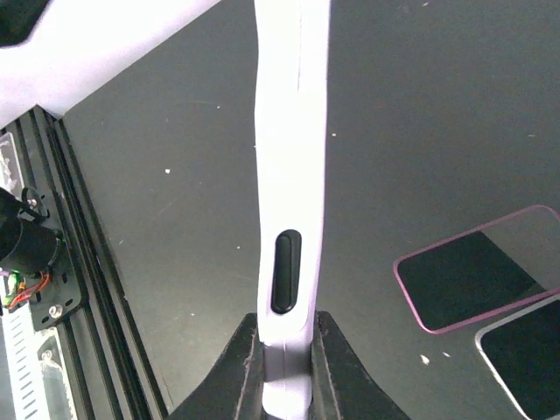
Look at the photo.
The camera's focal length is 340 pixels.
For this image, determine the depth of the spot at pixel 285,108. Report lengths in millimeters. Answer in a sentence.
The camera is separated from the spot at pixel 285,108 by 67 millimeters.
What's the additional depth of the spot at pixel 524,206 compared with the spot at pixel 269,93? Report lengths in millimeters. Answer in a sentence.
The depth of the spot at pixel 524,206 exceeds that of the spot at pixel 269,93 by 247 millimeters.
So how far away from us is the spot at pixel 376,283 in this picture? Report lengths in millimeters. Answer in a sentence.
Judging by eye, the spot at pixel 376,283 is 324 millimeters from the camera.
Kindly provide the distance between the spot at pixel 269,93 and the spot at pixel 524,206. Report lengths in millimeters. Answer in a sentence.
The distance separating the spot at pixel 269,93 and the spot at pixel 524,206 is roughly 338 millimeters.
By how much does the camera's distance to the spot at pixel 122,189 exceed its distance to the spot at pixel 388,192? Report lengths in millimeters. Answer in a sentence.
From the viewpoint, the spot at pixel 122,189 is farther than the spot at pixel 388,192 by approximately 113 millimeters.
